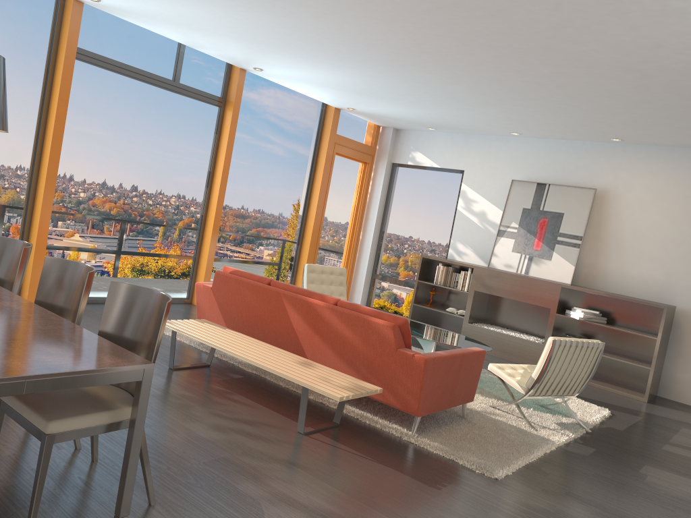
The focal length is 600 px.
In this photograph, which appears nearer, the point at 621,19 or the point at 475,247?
the point at 621,19

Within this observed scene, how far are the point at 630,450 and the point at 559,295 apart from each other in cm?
292

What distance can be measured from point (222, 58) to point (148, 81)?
0.97m

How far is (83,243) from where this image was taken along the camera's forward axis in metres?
6.69

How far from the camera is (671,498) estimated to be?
4.11 metres

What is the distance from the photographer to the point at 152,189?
7254 millimetres

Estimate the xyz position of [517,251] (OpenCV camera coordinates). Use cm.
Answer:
(244, -3, 848)

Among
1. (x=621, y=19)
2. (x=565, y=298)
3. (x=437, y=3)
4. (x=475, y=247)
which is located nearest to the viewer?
(x=621, y=19)

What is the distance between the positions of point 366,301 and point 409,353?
6216 mm

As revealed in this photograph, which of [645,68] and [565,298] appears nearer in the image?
[645,68]

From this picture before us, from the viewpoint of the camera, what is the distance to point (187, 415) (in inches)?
158

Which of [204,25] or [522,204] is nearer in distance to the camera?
[204,25]

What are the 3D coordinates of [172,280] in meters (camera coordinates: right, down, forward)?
(-2.23, 0.35, 7.72)

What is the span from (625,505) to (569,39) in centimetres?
335

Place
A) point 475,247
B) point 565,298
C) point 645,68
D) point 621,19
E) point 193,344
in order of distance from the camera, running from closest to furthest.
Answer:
1. point 621,19
2. point 645,68
3. point 193,344
4. point 565,298
5. point 475,247

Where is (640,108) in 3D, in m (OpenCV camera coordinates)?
(3.02, -1.49, 6.14)

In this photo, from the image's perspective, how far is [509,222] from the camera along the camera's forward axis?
8.65 m

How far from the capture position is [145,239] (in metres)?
7.30

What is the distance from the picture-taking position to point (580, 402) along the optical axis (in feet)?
20.6

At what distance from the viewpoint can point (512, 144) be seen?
8.97 m

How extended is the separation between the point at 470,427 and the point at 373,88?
4449mm

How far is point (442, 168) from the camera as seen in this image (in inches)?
383

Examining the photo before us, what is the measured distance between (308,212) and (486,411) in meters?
4.96
